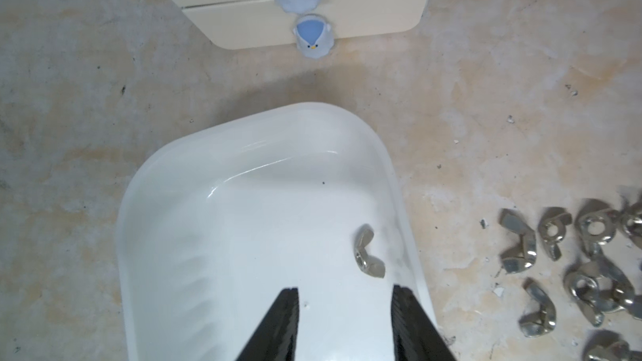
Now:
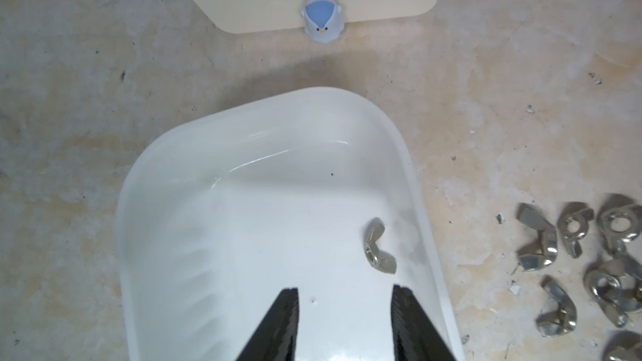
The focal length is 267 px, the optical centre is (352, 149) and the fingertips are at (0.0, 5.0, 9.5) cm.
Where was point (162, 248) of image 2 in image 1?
[160, 255]
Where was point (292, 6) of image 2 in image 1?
[284, 24]
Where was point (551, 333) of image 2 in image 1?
[533, 333]
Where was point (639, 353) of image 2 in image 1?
[616, 351]
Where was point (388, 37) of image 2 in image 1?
[376, 51]
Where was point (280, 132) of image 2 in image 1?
[274, 143]
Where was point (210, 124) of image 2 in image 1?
[208, 136]
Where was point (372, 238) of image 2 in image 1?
[361, 244]
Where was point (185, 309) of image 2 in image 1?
[182, 314]
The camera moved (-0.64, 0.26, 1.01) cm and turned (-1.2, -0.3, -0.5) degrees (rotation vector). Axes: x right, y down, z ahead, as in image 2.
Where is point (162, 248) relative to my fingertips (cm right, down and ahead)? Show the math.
Same point in image 1: (160, 255)
Lens distortion: small
Without the rotation = (160, 255) rotated by (1.2, 0.3, 0.5) degrees = (163, 247)
Parallax in x = 163 - 162 = 1 px, too small to triangulate
Depth: about 16.2 cm
Right of the camera: about -11.5 cm
Down from the camera: about 5.7 cm
Offset = (right, down, depth) - fingertips = (-11.5, 5.7, 16.2) - (0.0, 5.0, 9.5) = (-11.5, 0.7, 6.7) cm
Would closing now pinch that exact spot? no
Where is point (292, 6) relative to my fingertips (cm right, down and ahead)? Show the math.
Same point in image 1: (284, 24)
Lens distortion: small
Without the rotation = (284, 24) rotated by (1.2, 0.3, 0.5) degrees = (286, 17)
Parallax in y = 17 - 6 = 11 px
Pixels from centre = 17 - 149 = -132 px
Depth = (focal length * move down - pixels from centre * move ahead) / parallax = (267 * 0.26 - (-132) * 1.01) / 11 = (69.42 - (-133.32)) / 11 = 202.74 / 11 = 18.4 cm
Right of the camera: about -4.1 cm
Down from the camera: about -9.3 cm
Offset = (right, down, depth) - fingertips = (-4.1, -9.3, 18.4) - (0.0, 5.0, 9.5) = (-4.1, -14.3, 8.9) cm
Would closing now pinch that exact spot? no
